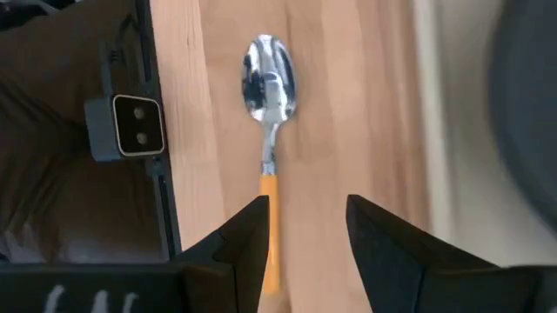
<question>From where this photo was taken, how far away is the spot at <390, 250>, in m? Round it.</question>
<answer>It's 0.07 m away.</answer>
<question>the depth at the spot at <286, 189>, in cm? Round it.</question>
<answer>Approximately 21 cm.</answer>
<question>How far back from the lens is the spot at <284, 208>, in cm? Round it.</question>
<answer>21 cm.</answer>
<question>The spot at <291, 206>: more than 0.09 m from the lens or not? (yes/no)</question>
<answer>yes</answer>
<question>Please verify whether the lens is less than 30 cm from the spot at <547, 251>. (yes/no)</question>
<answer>yes</answer>
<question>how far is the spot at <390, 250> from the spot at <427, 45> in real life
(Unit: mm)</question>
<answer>Around 134 mm.</answer>
